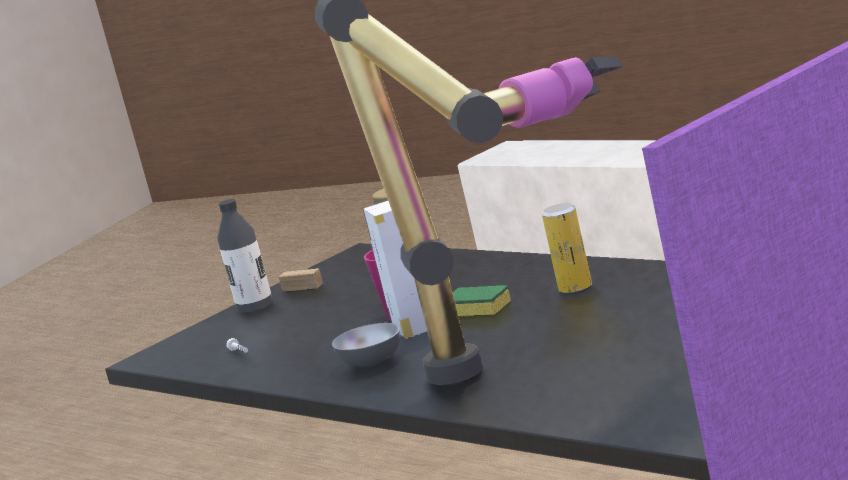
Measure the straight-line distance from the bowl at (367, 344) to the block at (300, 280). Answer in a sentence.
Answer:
They're about 0.44m apart.
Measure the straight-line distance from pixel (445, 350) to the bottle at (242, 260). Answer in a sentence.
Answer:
They're about 0.66m apart.
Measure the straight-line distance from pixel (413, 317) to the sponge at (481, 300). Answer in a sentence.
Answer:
They're about 0.11m apart.
